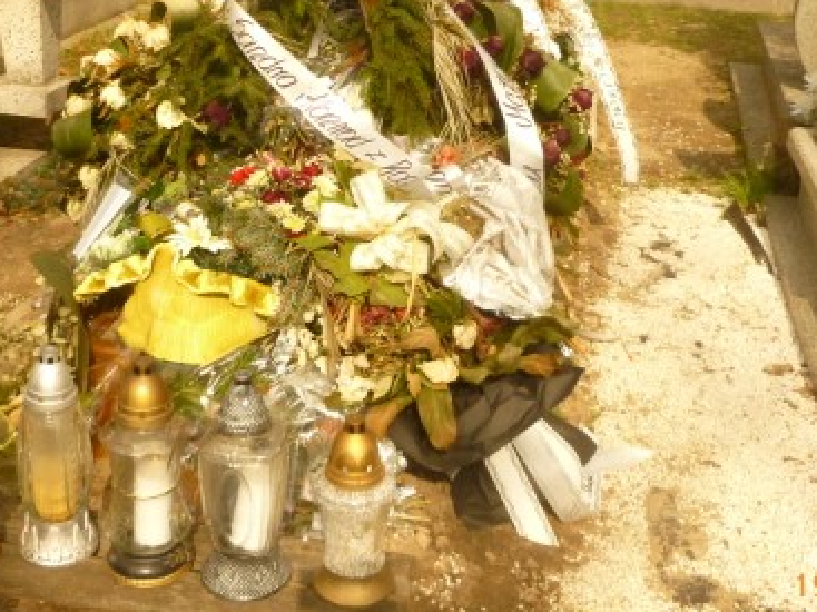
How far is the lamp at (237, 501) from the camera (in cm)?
145.2
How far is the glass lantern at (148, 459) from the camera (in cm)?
146.6
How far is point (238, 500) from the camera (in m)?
1.394
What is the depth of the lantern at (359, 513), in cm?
144.7
